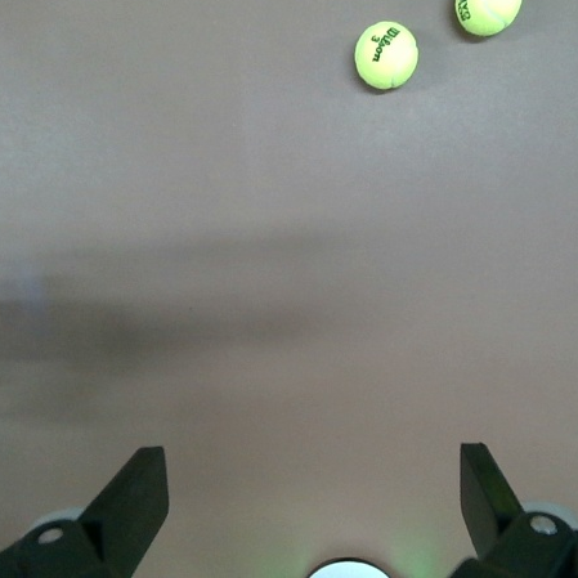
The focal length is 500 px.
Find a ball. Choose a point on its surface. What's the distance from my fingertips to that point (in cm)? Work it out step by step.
Where the fingertips would meet: pixel (314, 452), depth ≈ 16.4 cm
Ball: pixel (385, 49), depth ≈ 51.6 cm
Ahead = object depth - fingertip depth = 51.6 - 16.4 = 35.2 cm
Right of the fingertips ≈ 5.1 cm
Down from the fingertips ≈ -29.0 cm
Distance = √(ahead² + right² + down²) = √(35.2² + 5.1² + (-29.0)²) = 45.9 cm
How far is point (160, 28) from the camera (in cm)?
56.9
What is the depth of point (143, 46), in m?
0.574
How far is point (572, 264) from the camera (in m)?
0.620
